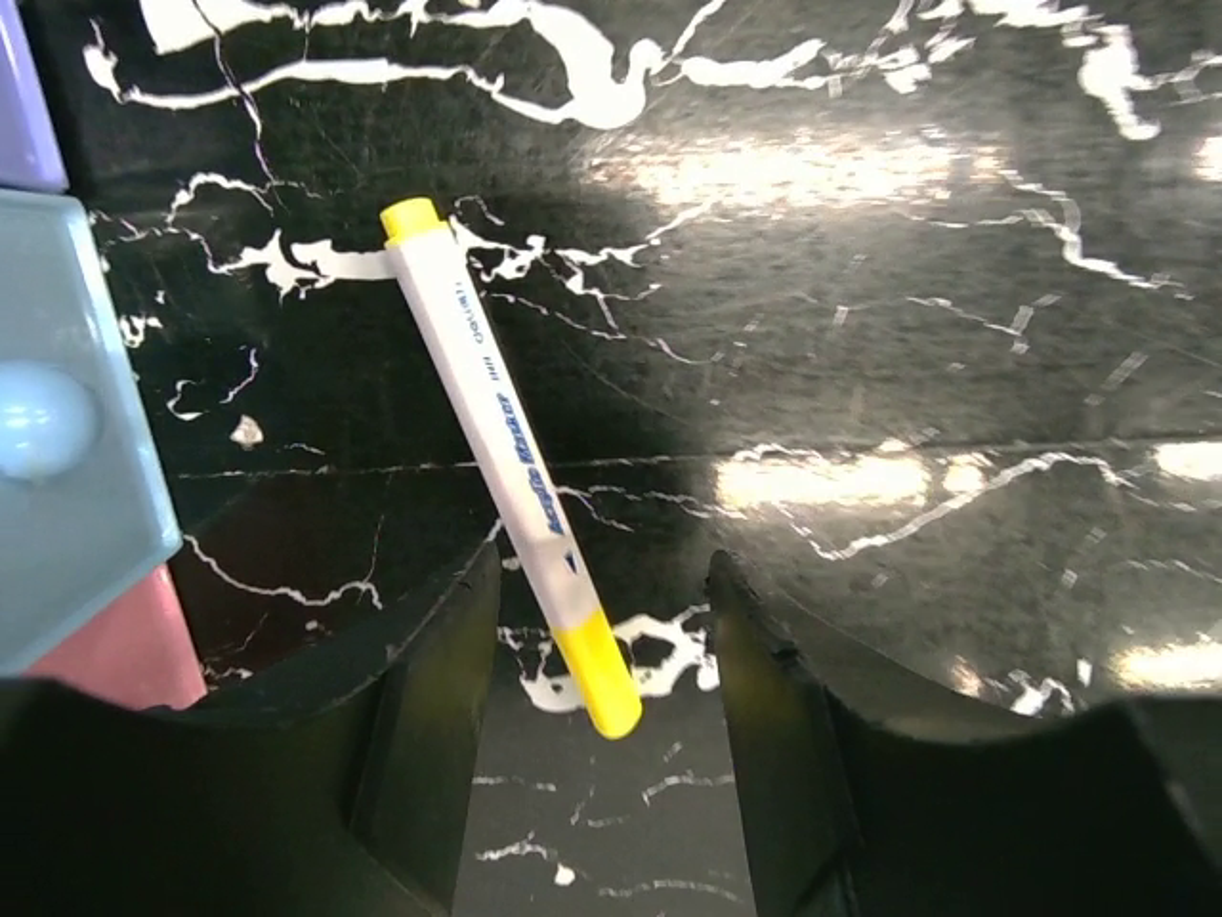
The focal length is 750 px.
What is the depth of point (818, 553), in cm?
17.1
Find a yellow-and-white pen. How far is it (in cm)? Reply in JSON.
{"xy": [422, 247], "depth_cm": 14.2}
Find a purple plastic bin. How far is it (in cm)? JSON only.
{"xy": [31, 163], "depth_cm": 13.0}
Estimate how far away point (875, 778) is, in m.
0.060
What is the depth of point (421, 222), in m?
0.141
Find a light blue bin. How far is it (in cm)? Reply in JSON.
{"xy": [86, 526], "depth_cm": 13.5}
